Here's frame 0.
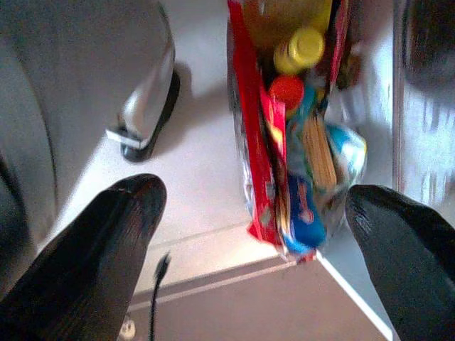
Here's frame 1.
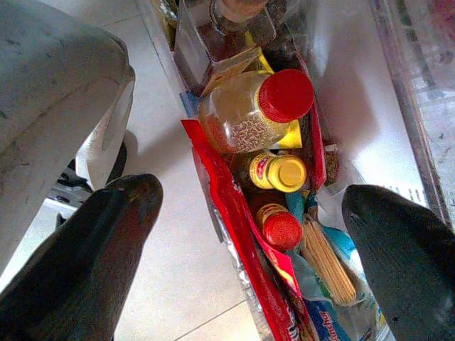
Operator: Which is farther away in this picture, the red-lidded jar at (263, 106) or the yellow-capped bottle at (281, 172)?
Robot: The yellow-capped bottle
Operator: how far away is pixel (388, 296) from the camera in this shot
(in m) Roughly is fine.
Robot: 0.08 m
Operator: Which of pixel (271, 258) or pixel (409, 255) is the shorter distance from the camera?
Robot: Pixel (409, 255)
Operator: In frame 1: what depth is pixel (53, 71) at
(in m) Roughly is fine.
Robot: 0.13 m
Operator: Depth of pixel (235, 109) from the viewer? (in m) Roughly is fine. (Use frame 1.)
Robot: 0.25 m
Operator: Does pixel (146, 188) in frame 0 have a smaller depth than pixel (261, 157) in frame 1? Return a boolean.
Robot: True
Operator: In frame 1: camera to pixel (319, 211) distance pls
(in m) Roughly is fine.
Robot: 0.37 m
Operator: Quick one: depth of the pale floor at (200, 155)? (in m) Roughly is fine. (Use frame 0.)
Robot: 0.63 m
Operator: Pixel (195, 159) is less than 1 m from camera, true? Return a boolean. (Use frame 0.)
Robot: True
